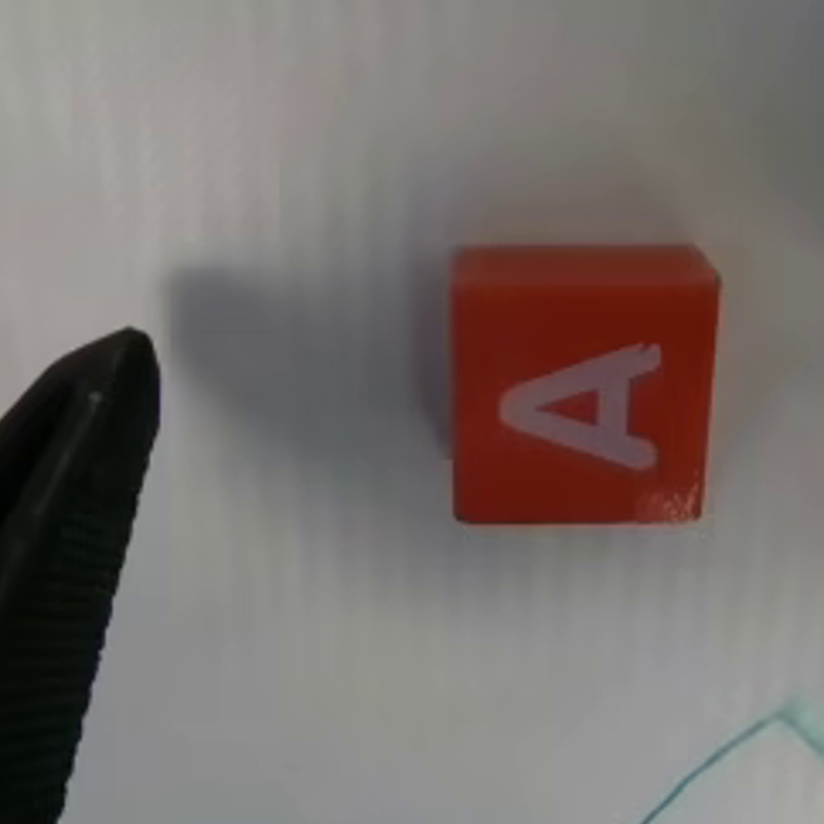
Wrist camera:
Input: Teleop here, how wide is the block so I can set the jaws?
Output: My estimate is 2.8 cm.
